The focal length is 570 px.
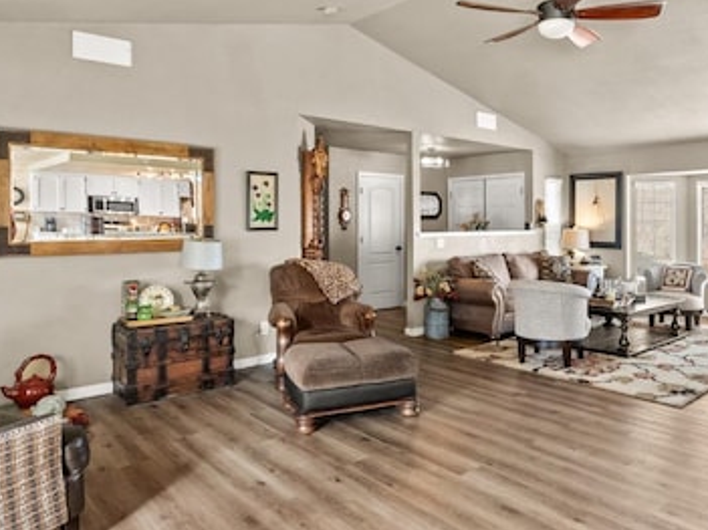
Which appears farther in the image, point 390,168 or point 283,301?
point 390,168

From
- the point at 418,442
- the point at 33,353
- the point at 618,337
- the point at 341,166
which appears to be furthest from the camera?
the point at 341,166

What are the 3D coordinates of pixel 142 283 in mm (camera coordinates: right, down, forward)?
(-1667, 112, 5139)

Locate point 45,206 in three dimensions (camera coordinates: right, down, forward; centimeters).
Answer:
(-222, -47, 472)

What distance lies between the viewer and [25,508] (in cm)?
259

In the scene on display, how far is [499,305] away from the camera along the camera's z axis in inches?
243

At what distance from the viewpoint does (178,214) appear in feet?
17.3

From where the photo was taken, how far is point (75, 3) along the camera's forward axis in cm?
395

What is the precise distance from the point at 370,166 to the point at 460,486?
6.32 meters

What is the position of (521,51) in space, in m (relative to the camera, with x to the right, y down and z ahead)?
(1.79, -2.29, 5.72)

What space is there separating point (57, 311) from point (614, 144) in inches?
276

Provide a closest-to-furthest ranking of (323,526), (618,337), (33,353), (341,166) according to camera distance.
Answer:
(323,526), (33,353), (618,337), (341,166)

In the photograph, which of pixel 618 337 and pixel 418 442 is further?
pixel 618 337

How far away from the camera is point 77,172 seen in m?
4.79

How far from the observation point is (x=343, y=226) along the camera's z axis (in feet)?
27.9

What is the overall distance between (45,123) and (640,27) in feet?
16.3

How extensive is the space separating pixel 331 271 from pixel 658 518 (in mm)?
3269

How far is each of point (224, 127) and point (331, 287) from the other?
1.76 meters

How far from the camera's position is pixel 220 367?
5.09 m

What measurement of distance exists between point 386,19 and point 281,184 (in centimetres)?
200

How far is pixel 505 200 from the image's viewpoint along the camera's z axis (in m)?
8.87

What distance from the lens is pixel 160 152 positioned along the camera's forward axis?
510cm

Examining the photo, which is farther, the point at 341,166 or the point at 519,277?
the point at 341,166
